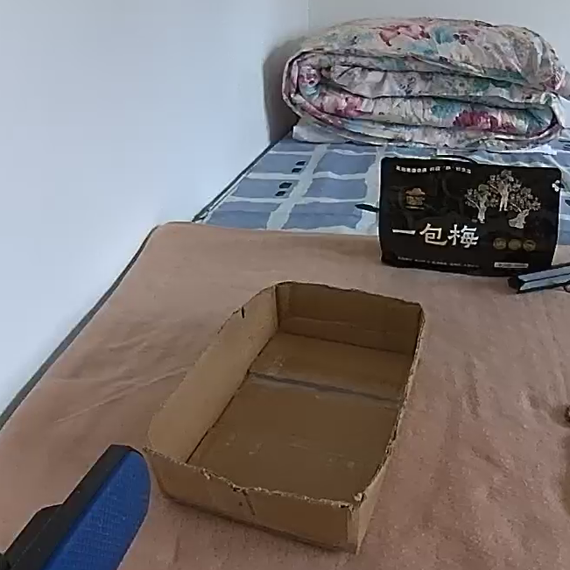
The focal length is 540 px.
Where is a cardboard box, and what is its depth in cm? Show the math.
Position in the image: (277, 433)
Edges: (189, 370), (396, 433)
Size in the image = sqrt((396 - 189)**2 + (433 - 370)**2) = 216 px
Actual size ~ 18.6 cm
Depth = focal length * actual size / size in the image = 540 * 18.6 / 216 = 46.5 cm
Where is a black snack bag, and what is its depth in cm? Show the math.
Position in the image: (458, 215)
Edges: (379, 209), (556, 222)
Size in the image = sqrt((556 - 379)**2 + (222 - 209)**2) = 177 px
Actual size ~ 23.5 cm
Depth = focal length * actual size / size in the image = 540 * 23.5 / 177 = 71.7 cm
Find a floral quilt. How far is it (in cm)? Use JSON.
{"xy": [433, 81], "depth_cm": 126.8}
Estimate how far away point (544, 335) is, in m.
0.60
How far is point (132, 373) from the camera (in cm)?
51.8
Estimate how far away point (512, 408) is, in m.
0.49
